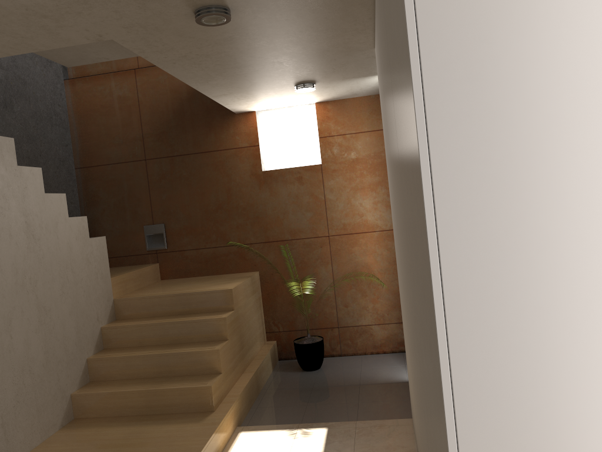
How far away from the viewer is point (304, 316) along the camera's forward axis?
5241 mm

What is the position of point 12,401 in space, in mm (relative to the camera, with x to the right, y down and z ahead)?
(-1744, 1061, 3153)

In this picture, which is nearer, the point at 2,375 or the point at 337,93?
the point at 2,375

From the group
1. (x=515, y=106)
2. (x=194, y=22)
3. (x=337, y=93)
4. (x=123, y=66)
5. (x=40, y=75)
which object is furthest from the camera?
(x=123, y=66)

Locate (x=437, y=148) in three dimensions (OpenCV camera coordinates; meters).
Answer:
(0.29, -0.16, 1.10)

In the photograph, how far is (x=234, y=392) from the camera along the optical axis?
392 centimetres

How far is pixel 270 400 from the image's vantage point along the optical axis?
4.24 m

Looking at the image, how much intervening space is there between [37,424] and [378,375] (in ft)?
8.72

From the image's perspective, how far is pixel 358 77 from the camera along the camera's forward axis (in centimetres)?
423

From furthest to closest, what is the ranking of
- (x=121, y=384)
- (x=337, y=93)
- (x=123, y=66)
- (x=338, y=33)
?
(x=123, y=66), (x=337, y=93), (x=121, y=384), (x=338, y=33)

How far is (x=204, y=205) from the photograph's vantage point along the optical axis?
532cm

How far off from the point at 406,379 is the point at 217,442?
1785mm

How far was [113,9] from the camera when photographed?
2.37 m

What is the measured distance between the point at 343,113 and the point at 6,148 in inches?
116

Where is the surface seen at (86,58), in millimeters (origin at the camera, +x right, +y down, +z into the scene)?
(-1624, -1268, 3952)

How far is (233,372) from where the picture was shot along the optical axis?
4.09 meters

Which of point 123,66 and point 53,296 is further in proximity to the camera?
point 123,66

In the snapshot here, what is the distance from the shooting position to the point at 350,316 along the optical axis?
518 centimetres

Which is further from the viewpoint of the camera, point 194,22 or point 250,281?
point 250,281

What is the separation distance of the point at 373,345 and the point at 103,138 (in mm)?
3489

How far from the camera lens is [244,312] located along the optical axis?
181 inches

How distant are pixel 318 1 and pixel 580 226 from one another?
189 cm

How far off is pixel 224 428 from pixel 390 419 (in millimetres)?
1146
